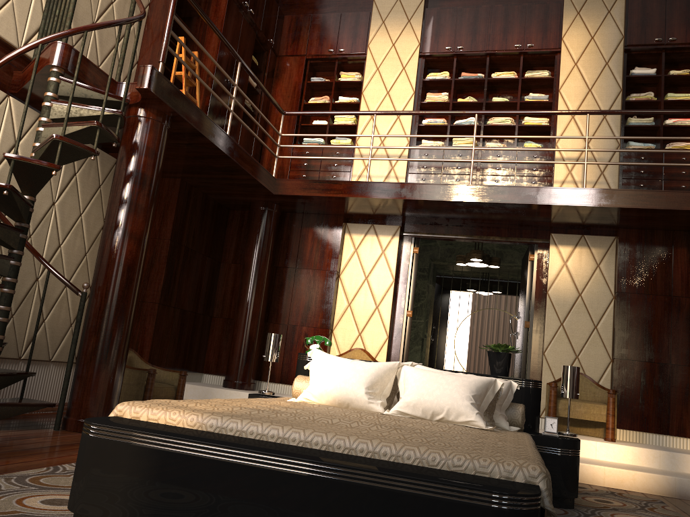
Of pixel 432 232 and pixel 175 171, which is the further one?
pixel 432 232

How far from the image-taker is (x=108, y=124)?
391 cm

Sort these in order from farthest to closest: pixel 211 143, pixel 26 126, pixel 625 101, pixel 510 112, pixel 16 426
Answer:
pixel 625 101 → pixel 510 112 → pixel 211 143 → pixel 26 126 → pixel 16 426

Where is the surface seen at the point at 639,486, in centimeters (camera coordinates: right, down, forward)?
(205, 159, 416)

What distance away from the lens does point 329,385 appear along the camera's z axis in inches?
121

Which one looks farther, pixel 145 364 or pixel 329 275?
pixel 329 275

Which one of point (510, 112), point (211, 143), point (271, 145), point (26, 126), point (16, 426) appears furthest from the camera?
point (271, 145)

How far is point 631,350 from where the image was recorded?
5.36 meters

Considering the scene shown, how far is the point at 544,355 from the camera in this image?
5645 mm

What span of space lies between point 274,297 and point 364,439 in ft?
15.1

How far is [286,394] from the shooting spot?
602 cm

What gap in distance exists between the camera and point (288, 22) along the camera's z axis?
7.24 meters

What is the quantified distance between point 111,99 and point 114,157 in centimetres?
135

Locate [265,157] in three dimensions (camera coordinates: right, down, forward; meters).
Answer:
(-0.92, -1.18, 6.93)

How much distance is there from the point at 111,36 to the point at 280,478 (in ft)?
15.0

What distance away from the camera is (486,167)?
623 cm

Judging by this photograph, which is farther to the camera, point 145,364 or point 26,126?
point 145,364

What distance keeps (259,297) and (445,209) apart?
205 centimetres

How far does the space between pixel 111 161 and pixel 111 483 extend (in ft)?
12.9

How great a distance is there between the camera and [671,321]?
5342mm

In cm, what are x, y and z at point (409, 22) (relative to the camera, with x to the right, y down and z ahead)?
(73, -267, 676)

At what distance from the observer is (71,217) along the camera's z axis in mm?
4726

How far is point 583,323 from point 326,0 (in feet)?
16.4
